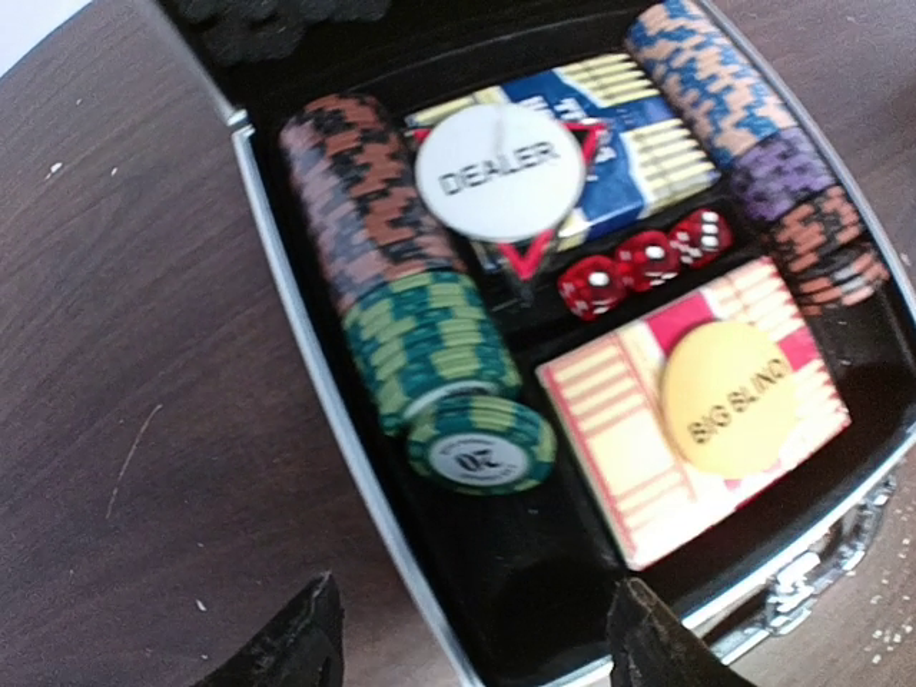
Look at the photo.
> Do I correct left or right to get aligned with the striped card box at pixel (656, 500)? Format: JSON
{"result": "right"}
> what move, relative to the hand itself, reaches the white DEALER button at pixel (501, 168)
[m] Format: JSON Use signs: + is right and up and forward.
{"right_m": 0.007, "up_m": 0.082, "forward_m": 0.078}
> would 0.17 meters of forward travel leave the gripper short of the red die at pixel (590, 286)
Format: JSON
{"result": false}
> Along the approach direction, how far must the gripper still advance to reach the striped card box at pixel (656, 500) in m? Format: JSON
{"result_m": 0.035}
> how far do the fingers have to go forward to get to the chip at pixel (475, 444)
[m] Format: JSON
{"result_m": 0.037}
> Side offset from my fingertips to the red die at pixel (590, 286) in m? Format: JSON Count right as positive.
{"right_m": 0.035}
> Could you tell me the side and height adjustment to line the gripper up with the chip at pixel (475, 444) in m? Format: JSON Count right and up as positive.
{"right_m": 0.000, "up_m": 0.018}
